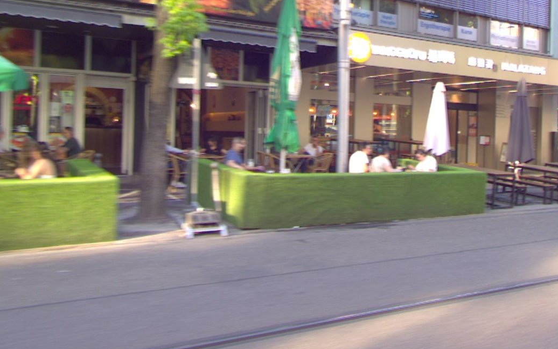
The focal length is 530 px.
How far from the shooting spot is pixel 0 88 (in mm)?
6228

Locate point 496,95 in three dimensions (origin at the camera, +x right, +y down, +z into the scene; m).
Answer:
(7.82, -2.72, 18.68)

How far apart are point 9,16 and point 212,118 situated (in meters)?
8.21

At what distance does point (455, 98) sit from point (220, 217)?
45.8ft

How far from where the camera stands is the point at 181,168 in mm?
11854

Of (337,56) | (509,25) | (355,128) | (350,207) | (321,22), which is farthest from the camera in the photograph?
(509,25)

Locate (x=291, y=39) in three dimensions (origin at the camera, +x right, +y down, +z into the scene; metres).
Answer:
(0.24, -2.50, 10.05)

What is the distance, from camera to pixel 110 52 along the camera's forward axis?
1239 centimetres

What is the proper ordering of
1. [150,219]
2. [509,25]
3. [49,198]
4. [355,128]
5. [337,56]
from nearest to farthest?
[49,198]
[150,219]
[337,56]
[355,128]
[509,25]

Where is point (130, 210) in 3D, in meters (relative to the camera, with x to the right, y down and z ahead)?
(-2.64, 0.60, 9.59)

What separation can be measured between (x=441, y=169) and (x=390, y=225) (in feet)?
7.16

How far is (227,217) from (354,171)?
2.36 m

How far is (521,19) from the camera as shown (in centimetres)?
1874

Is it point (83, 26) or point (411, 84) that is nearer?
point (83, 26)

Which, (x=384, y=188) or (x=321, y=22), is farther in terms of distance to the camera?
(x=321, y=22)

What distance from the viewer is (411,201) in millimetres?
9963

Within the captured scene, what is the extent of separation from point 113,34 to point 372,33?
20.2 ft

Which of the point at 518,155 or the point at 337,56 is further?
the point at 518,155

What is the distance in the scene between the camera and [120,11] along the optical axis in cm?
1011

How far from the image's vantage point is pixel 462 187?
10.5 metres

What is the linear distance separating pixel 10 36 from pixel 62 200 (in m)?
6.19

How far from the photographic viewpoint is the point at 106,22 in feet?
32.4

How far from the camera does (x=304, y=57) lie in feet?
45.2
